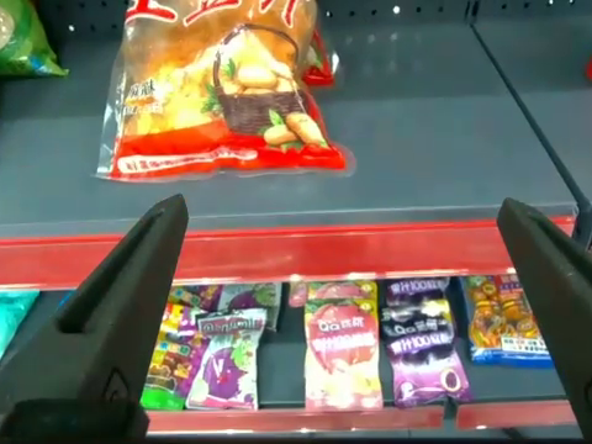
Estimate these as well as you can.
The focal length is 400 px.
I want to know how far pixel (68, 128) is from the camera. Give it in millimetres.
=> ~358 mm
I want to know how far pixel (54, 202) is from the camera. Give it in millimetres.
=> ~291 mm
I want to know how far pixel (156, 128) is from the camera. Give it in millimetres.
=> ~295 mm
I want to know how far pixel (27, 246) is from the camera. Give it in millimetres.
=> ~275 mm
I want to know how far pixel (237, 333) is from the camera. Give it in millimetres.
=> ~609 mm
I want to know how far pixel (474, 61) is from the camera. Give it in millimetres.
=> ~384 mm
